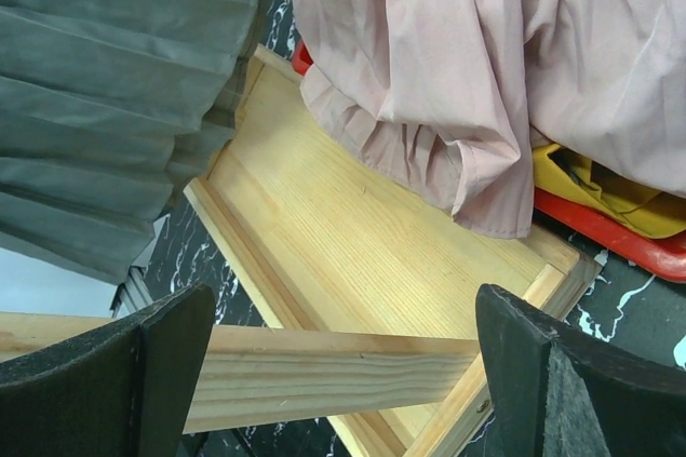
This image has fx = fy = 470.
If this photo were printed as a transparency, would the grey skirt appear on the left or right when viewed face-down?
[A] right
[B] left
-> [A] right
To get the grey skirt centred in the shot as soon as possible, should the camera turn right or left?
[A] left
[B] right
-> [A] left
